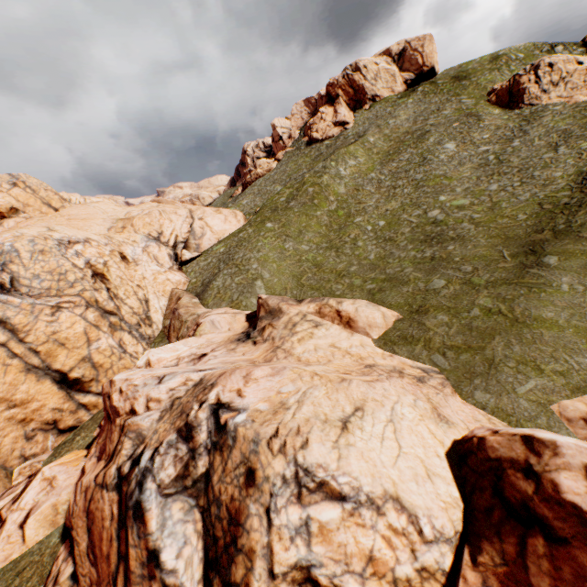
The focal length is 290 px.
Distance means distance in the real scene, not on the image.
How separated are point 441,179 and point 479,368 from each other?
29881mm

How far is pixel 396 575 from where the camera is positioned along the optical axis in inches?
296

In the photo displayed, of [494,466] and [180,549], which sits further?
[180,549]

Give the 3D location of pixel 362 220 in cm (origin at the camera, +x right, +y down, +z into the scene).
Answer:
(866, -912, 3672)

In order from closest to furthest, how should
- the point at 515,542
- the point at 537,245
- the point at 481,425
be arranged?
the point at 515,542 → the point at 481,425 → the point at 537,245

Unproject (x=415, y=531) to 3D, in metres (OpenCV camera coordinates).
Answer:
(3.27, 6.40, 7.89)

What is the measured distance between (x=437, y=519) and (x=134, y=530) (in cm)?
917

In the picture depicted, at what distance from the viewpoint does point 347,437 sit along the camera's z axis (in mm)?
9070

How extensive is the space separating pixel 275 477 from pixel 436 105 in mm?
70288

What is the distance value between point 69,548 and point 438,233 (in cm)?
3349

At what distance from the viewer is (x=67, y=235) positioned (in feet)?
85.9

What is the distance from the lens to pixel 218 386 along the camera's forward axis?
37.9 ft

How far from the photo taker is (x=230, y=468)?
937 cm

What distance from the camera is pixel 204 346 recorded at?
74.4ft

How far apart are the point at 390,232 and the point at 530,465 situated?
2772 cm

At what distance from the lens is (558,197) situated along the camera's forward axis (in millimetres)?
23953

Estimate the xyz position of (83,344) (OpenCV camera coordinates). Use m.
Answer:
(-16.86, 4.09, 23.61)

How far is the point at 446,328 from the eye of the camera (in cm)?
1762

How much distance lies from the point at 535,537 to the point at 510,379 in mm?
8192

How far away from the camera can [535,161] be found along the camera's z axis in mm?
30656

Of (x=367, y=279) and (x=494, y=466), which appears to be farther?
(x=367, y=279)

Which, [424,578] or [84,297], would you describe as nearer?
[424,578]

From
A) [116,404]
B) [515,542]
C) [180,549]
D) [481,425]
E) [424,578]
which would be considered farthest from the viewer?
[116,404]
